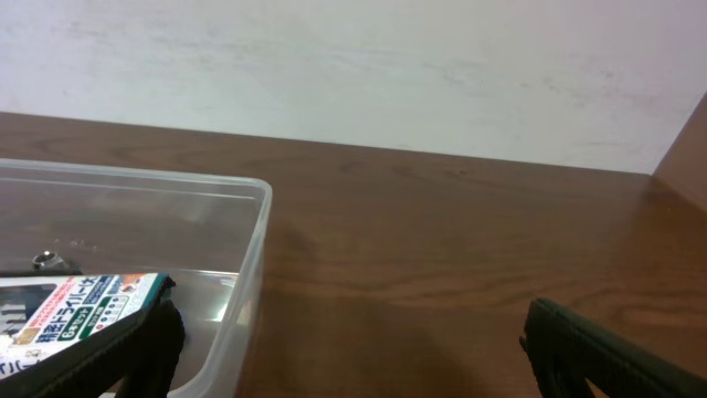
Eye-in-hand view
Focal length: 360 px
Operator: For alignment with the container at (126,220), what lateral step should the arm take?
(A) right by 19 cm (B) left by 19 cm
Robot: (B)
Operator: What advance is still needed to bring the fingertips level with the container?
(A) 4 cm (B) 43 cm (C) 20 cm (D) 9 cm
Robot: (C)
